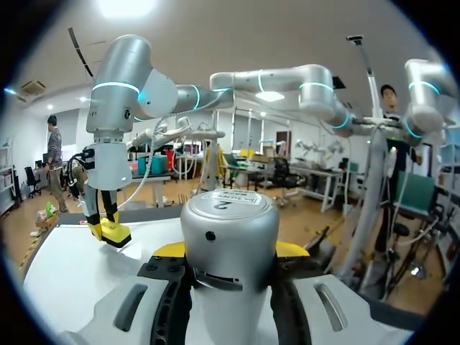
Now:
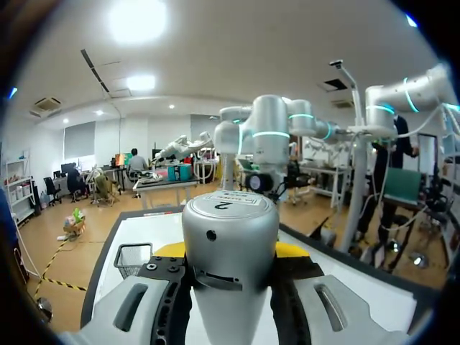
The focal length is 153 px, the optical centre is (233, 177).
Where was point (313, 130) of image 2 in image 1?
[333, 109]
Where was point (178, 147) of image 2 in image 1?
[152, 135]
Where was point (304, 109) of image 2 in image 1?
[322, 77]
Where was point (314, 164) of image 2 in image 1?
[305, 164]
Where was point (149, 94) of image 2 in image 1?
hidden
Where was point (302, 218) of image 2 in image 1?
[292, 222]
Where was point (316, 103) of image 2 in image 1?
hidden
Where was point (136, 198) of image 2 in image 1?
hidden
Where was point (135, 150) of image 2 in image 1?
hidden
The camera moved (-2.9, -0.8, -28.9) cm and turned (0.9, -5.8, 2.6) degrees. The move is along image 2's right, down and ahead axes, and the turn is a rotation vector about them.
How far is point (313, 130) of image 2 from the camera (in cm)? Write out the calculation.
In image 1: (333, 109)
Lens distortion: too large to triangulate
Estimated depth ≈ 65.5 cm
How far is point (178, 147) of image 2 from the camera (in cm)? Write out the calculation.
In image 1: (152, 135)
Lens distortion: too large to triangulate
Estimated depth ≈ 161.6 cm
